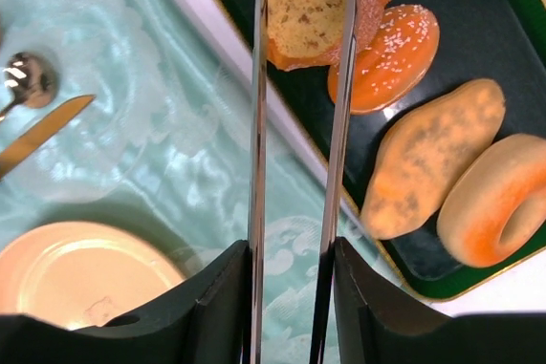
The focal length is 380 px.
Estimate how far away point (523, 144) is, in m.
0.232
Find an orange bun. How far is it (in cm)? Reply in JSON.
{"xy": [395, 61], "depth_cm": 23.6}
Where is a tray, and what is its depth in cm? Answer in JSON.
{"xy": [506, 41], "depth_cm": 26.9}
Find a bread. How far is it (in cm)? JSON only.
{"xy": [431, 146], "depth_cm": 25.1}
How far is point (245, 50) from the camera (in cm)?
28.0
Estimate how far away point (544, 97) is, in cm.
27.6
